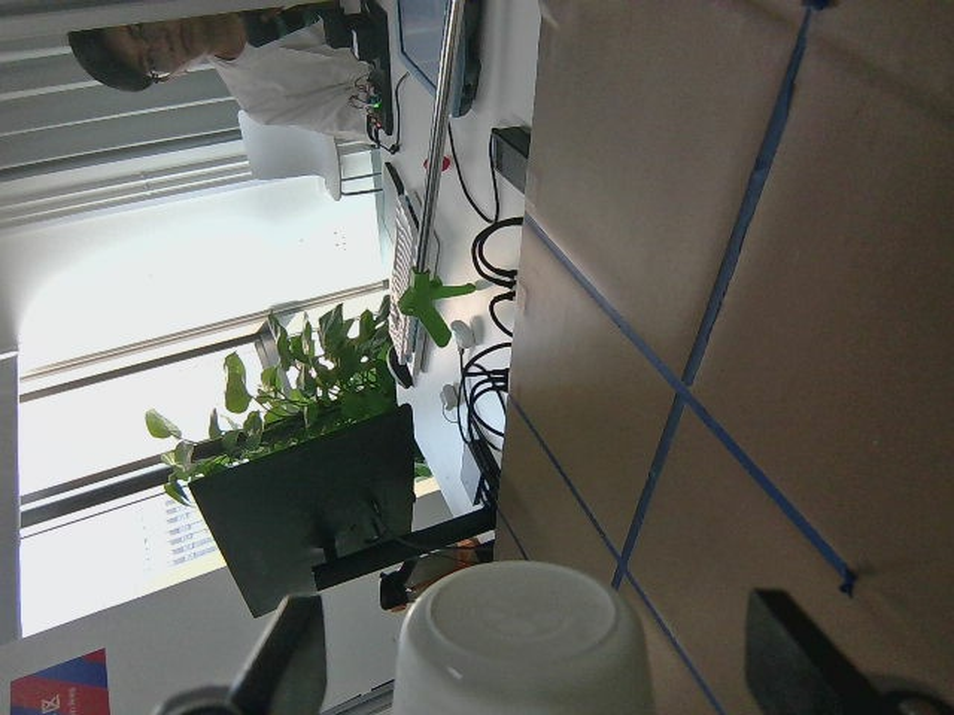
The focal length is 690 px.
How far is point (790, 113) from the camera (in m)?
0.337
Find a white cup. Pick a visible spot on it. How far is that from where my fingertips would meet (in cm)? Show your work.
Where the fingertips would meet: at (531, 607), depth ≈ 16.0 cm
White cup: at (504, 636), depth ≈ 15.6 cm
Ahead = object depth − fingertip depth = 15.6 − 16.0 = -0.4 cm
Right of the fingertips ≈ -0.6 cm
Down from the fingertips ≈ 0.5 cm
Straight-line distance = √(ahead² + right² + down²) = √((-0.4)² + (-0.6)² + 0.5²) = 0.9 cm
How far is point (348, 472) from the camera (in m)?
1.036
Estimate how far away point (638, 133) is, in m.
0.448
